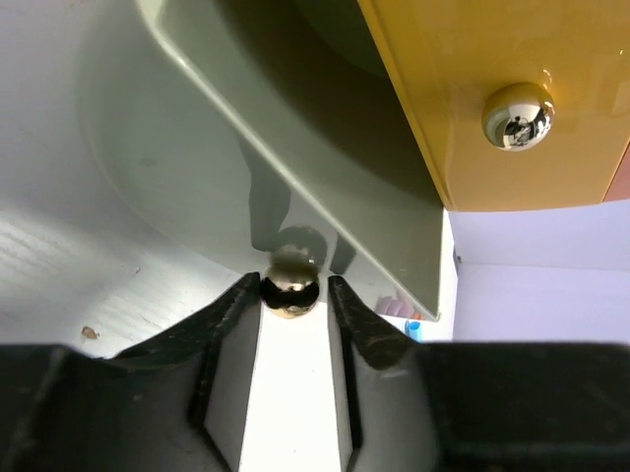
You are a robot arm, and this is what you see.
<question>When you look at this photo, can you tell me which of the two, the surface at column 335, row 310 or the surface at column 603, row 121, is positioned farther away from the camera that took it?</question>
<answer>surface at column 603, row 121</answer>
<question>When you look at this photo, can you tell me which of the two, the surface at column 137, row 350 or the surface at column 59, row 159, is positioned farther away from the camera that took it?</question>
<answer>surface at column 59, row 159</answer>
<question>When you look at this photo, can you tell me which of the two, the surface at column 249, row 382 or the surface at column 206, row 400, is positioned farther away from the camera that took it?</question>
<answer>surface at column 249, row 382</answer>
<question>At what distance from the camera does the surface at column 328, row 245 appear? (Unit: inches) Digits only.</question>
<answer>5</answer>
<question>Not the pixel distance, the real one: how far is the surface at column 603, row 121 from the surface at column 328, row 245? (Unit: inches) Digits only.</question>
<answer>4</answer>
